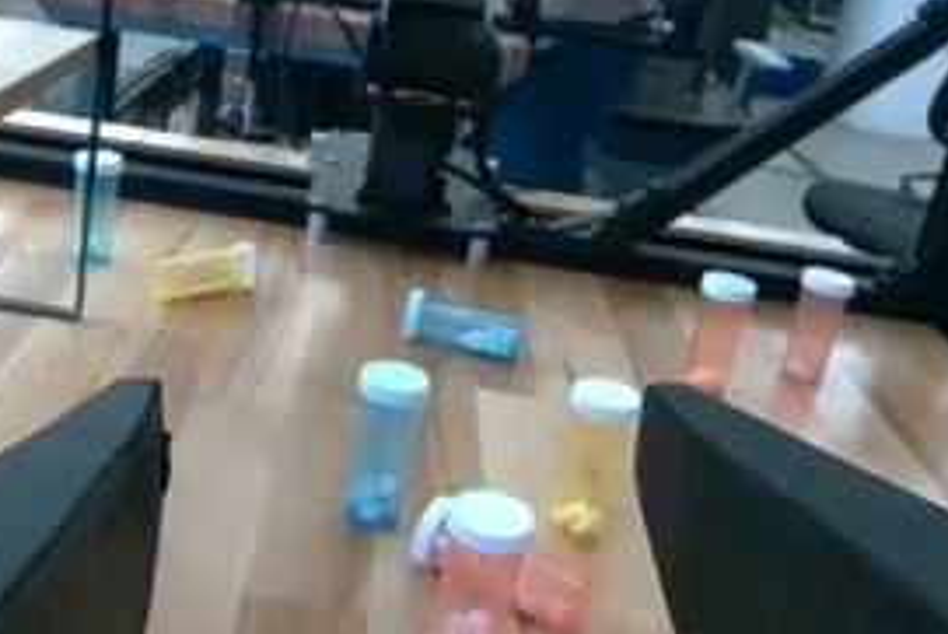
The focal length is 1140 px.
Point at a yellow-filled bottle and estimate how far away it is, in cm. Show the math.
Location: (215, 271)
Endpoints: (150, 280), (258, 265)
Span in pixels = √((258 - 150)² + (280 - 265)²) = 109 px
Actual span ≈ 6.1 cm
Depth = focal length · actual span / span in pixels = 1140 · 6.1 / 109 = 63.8 cm
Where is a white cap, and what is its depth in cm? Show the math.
Location: (494, 523)
Endpoints: (446, 523), (533, 523)
Span in pixels = 533 - 446 = 87 px
Actual span ≈ 2.8 cm
Depth = focal length · actual span / span in pixels = 1140 · 2.8 / 87 = 36.7 cm
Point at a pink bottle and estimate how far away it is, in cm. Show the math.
Location: (827, 288)
Endpoints: (805, 382), (831, 269)
Span in pixels = √((831 - 805)² + (382 - 269)²) = 116 px
Actual span ≈ 6.4 cm
Depth = focal length · actual span / span in pixels = 1140 · 6.4 / 116 = 62.9 cm
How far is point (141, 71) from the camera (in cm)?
208.2
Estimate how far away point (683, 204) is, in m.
0.728
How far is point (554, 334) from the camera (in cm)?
64.6
